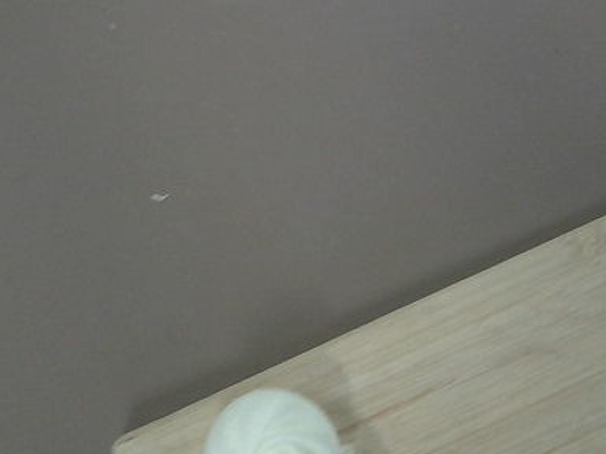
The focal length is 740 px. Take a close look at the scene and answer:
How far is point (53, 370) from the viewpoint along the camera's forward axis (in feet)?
1.193

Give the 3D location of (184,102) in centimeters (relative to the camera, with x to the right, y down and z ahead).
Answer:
(-6.1, -6.5, 37.7)

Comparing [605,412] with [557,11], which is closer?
[605,412]

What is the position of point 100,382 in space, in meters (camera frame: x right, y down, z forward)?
(-0.098, 0.075, 0.363)

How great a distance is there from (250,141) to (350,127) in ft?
0.170

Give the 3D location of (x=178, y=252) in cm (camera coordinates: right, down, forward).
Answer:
(-6.2, 1.2, 36.9)

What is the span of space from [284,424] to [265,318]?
0.214ft

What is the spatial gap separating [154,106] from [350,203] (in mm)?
112

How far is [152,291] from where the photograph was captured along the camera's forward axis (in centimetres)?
36.7

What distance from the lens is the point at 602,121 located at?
1.232 feet

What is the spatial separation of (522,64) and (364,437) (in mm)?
204

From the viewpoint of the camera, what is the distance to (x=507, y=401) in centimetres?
34.5

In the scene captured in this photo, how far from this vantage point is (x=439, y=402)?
1.134 ft

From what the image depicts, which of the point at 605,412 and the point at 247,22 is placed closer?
the point at 605,412

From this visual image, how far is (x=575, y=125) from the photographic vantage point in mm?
375

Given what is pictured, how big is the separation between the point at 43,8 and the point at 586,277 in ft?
1.005

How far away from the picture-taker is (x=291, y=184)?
373 mm

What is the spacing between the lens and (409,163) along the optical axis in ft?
1.226

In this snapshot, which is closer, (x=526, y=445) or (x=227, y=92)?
(x=526, y=445)

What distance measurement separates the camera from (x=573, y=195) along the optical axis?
1.218 ft

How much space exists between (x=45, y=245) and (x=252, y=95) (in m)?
0.128
